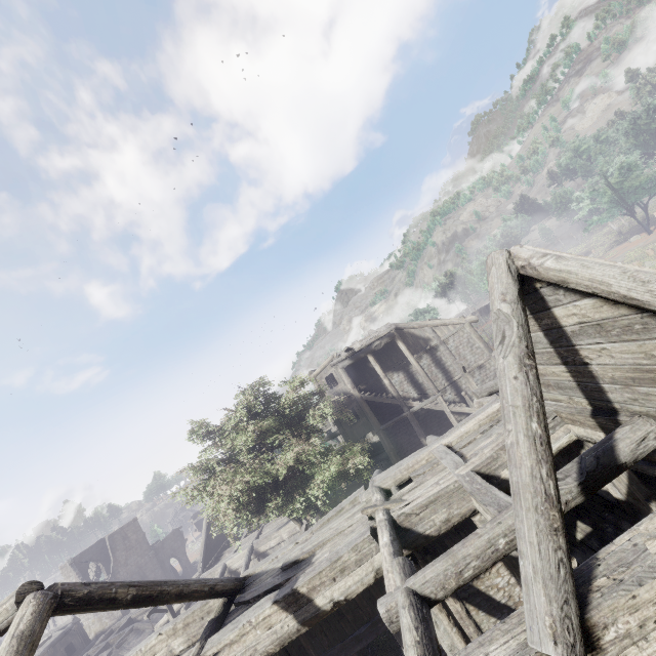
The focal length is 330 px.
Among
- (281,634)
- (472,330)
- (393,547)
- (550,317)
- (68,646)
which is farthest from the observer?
(68,646)

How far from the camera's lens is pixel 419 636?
3.92 meters

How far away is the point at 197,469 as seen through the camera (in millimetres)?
17375

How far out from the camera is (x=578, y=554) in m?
7.13

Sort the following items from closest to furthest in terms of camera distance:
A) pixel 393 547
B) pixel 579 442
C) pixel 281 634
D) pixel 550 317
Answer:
pixel 550 317 → pixel 393 547 → pixel 281 634 → pixel 579 442

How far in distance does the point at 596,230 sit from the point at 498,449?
80786 mm

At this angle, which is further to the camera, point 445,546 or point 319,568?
point 445,546

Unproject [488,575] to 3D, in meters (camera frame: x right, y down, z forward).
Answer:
(4.40, 6.79, 9.00)

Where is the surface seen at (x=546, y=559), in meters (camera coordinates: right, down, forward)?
(2.06, 2.17, 3.08)

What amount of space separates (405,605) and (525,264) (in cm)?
505

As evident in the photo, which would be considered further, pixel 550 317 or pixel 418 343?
pixel 418 343

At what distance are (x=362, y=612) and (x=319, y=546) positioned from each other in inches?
118

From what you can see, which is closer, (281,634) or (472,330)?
(281,634)

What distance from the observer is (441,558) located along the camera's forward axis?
4805 mm

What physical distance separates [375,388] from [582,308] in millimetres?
20940

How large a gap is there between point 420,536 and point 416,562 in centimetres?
65

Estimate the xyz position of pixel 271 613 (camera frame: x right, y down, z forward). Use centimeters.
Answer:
(-119, 595, 684)

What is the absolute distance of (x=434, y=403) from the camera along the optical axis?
2198 cm

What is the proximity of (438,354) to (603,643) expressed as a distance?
73.5ft

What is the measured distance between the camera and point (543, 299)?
206 inches

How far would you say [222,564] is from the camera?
2281 centimetres

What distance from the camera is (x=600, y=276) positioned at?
12.6 ft

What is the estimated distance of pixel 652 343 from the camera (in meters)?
3.90
